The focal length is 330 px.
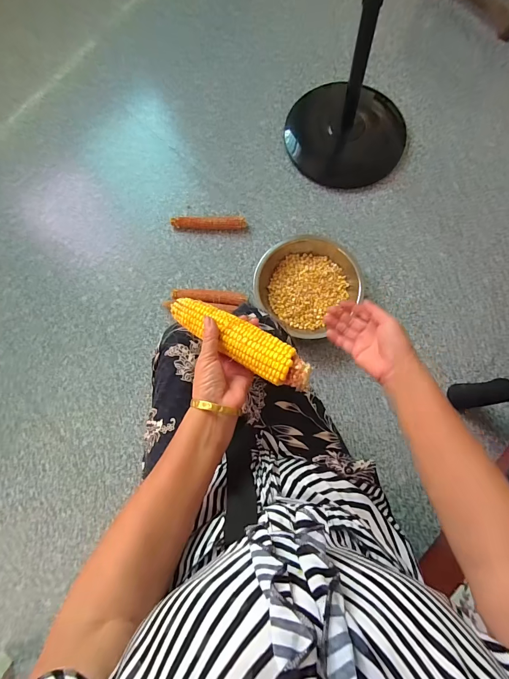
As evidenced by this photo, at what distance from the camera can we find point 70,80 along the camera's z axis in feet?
3.847

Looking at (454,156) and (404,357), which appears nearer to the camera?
(404,357)

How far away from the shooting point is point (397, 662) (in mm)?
176

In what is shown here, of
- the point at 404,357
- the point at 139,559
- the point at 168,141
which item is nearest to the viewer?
the point at 139,559

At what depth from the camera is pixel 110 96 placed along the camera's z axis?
3.759ft

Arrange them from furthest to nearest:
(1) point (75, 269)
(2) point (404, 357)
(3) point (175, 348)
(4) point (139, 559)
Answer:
1. (1) point (75, 269)
2. (3) point (175, 348)
3. (2) point (404, 357)
4. (4) point (139, 559)

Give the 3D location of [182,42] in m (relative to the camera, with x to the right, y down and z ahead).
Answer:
(-0.260, -1.073, 1.207)

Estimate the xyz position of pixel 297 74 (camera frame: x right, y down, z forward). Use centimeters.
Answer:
(14.6, -89.3, 113.0)

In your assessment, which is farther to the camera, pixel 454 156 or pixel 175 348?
pixel 454 156

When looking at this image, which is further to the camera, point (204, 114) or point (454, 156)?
point (204, 114)

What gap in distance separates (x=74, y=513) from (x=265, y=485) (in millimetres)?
702

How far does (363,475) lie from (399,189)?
2.992 feet

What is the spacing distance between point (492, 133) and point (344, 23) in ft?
2.128

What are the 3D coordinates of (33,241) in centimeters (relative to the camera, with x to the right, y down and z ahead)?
(-69.1, -30.7, 104.6)

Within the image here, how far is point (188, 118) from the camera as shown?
1.119 meters

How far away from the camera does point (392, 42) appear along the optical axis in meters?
1.139

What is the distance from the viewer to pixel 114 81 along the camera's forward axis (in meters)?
1.158

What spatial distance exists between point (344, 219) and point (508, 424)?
0.704 metres

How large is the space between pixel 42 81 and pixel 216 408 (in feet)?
4.774

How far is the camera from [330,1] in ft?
4.037

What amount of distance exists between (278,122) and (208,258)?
0.509 meters

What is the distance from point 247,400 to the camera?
0.467 meters

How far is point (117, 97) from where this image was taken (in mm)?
1146
